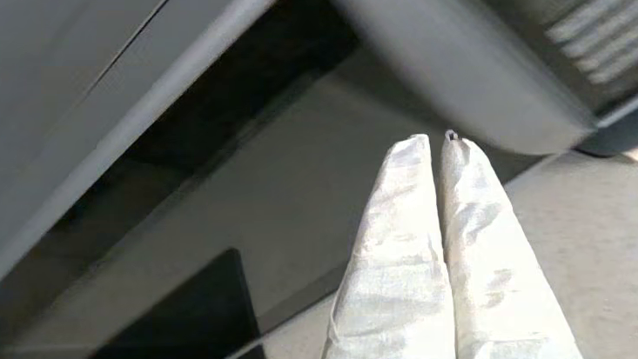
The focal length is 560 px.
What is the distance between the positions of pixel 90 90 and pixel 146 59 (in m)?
0.039

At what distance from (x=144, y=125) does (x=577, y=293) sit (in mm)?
288

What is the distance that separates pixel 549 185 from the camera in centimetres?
37.5

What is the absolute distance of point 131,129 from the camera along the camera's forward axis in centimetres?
21.1

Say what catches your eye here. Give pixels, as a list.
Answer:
- button panel (628,1)

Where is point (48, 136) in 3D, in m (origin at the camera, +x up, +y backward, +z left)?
(0.018, -0.248, 0.113)

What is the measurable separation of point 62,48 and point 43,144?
42mm

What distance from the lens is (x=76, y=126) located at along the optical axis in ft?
0.759

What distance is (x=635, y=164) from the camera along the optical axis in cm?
34.0

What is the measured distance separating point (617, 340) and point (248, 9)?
0.301 m

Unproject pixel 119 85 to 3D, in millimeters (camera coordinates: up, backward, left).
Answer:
(34, -211, 71)

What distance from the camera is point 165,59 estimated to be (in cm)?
19.3

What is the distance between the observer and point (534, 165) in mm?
382

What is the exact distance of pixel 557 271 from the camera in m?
0.362

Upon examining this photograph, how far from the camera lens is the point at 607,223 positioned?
1.133ft
